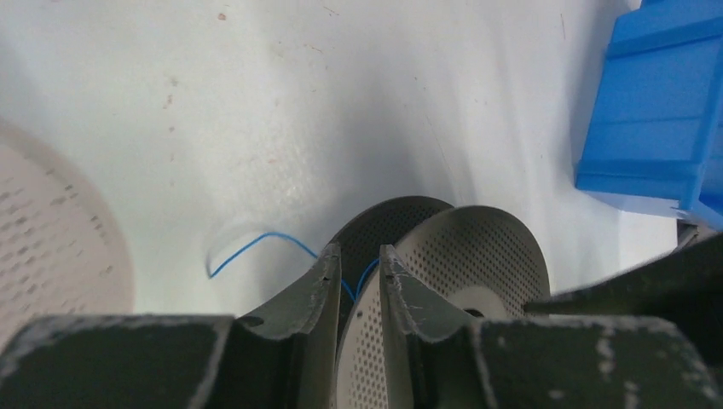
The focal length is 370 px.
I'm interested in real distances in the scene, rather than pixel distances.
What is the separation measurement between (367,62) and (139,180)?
165mm

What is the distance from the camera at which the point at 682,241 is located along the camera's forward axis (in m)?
0.601

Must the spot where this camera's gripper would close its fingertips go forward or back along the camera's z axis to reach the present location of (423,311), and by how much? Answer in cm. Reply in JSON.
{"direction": "back", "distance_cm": 7.0}

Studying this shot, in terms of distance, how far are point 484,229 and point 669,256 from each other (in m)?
0.098

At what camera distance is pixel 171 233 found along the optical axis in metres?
0.210

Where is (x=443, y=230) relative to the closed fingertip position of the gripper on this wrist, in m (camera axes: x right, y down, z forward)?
(0.051, -0.003, 0.079)

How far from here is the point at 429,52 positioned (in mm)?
288

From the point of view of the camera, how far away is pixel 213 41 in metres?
0.208

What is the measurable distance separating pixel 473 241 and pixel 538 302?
0.053 meters

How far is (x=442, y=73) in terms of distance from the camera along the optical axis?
0.297m

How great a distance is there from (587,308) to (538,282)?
0.288ft

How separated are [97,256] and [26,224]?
33 mm

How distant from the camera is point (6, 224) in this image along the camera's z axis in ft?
0.551

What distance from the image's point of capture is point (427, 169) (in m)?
0.303

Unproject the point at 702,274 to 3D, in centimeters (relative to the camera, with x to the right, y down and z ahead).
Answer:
(16.4, 3.4, 17.7)

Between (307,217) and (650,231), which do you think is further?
(650,231)

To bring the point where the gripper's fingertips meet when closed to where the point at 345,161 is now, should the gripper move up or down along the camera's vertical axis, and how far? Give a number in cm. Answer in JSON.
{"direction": "up", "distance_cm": 5.0}

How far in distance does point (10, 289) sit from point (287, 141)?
15.7cm

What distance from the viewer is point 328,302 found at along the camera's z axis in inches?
3.73

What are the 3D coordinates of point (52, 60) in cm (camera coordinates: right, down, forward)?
(-14.9, -6.9, 17.3)

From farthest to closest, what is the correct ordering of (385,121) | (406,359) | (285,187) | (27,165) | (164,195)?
(385,121), (285,187), (164,195), (27,165), (406,359)

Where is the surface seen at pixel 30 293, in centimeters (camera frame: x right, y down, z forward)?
(-16.1, 4.3, 17.5)

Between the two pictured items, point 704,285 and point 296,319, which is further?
point 704,285

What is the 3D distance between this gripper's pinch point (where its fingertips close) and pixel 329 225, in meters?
0.115

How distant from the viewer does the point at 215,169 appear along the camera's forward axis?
21.7cm

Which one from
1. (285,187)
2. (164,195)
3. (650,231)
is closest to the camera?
(164,195)

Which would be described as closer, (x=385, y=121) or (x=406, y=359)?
(x=406, y=359)
